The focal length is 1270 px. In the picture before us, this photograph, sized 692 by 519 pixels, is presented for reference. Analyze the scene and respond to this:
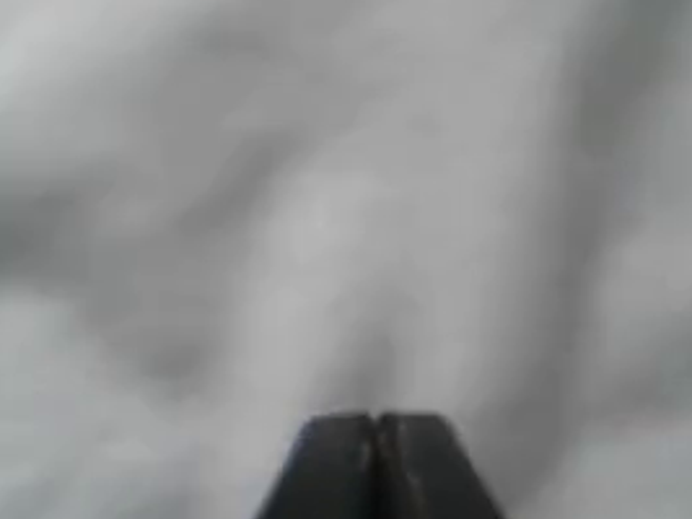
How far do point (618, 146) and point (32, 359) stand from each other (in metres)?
0.070

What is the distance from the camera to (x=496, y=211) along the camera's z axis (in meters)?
0.142

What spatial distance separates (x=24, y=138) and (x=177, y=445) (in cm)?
3.5

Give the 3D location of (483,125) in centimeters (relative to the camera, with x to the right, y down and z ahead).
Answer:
(1.6, -1.5, 14.3)

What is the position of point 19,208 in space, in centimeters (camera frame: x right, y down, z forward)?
(-3.3, -0.5, 13.1)

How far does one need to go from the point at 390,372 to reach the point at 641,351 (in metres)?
0.030

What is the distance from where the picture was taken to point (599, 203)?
0.146m

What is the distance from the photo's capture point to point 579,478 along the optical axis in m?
0.142

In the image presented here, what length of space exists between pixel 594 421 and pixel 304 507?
5.5 cm

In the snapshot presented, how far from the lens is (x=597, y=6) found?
14.8 centimetres

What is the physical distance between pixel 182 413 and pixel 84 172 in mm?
27

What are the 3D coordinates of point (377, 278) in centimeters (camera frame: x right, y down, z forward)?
(0.3, 0.2, 13.8)

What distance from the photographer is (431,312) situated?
0.139m

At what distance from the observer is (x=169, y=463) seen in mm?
131

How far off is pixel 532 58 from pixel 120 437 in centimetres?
6.2

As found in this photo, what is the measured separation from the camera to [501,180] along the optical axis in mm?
142

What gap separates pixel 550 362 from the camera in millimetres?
142

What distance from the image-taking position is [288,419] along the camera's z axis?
135 mm
